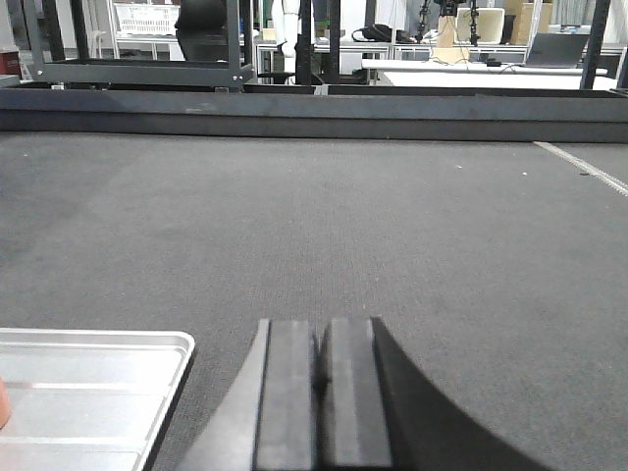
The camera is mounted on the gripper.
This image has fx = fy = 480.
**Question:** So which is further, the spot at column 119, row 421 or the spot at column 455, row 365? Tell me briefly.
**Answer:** The spot at column 455, row 365, by depth.

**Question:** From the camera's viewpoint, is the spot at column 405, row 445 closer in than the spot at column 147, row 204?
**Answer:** yes

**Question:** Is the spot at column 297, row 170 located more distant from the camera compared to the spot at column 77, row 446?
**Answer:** yes

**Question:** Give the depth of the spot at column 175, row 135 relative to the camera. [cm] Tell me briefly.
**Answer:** 92.4 cm.

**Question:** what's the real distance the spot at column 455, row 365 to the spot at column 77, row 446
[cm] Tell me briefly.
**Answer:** Around 23.6 cm.

